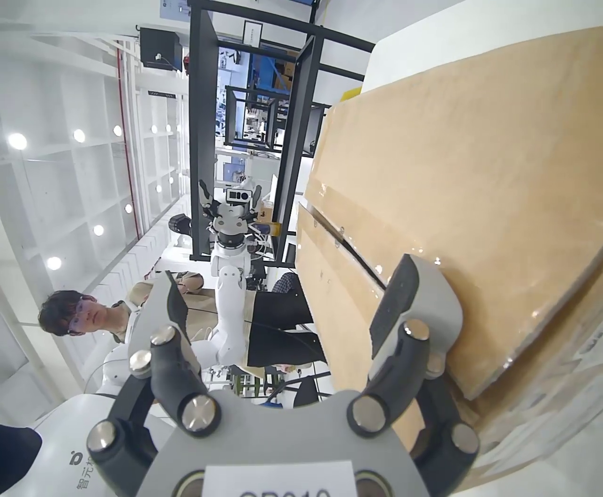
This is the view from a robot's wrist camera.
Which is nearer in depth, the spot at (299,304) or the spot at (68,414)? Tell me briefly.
That's the spot at (68,414).
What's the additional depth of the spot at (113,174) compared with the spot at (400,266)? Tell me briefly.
The spot at (113,174) is 446 centimetres farther back.
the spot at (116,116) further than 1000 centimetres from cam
no
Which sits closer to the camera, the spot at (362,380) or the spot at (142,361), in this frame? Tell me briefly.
That's the spot at (142,361).
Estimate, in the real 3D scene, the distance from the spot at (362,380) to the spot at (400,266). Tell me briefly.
They're about 10 centimetres apart.
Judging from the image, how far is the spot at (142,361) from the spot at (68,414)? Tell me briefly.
They're about 52 centimetres apart.
